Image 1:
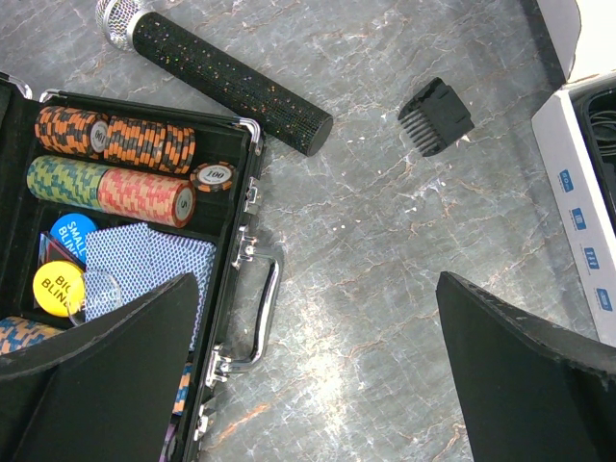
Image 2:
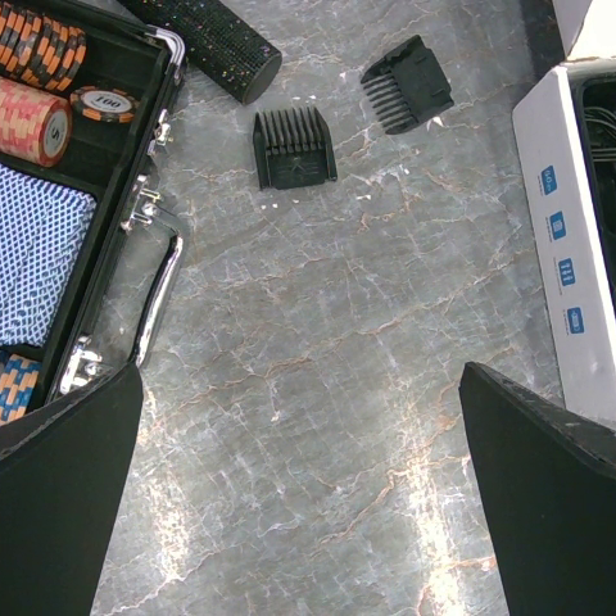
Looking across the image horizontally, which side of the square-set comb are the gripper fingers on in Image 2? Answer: Left.
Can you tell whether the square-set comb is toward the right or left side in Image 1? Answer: Right.
